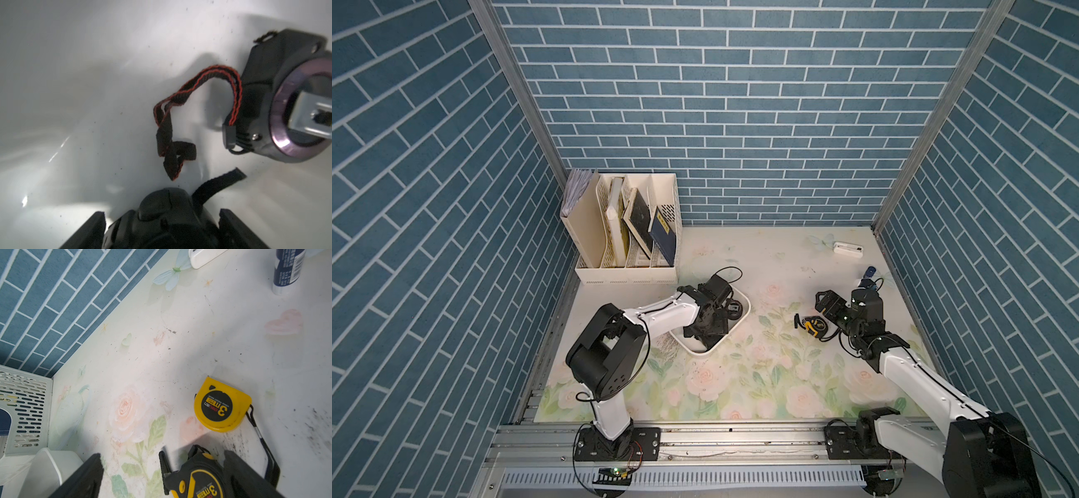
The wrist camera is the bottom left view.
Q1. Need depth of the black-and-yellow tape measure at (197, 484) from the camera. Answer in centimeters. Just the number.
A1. 14.6

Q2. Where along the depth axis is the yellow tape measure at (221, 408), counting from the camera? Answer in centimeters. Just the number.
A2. 16.6

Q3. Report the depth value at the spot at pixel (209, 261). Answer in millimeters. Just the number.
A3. 284

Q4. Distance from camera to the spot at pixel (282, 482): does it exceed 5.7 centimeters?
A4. Yes.

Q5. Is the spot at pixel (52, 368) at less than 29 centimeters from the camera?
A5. No.

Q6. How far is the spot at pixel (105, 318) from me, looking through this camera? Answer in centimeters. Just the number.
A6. 48.0

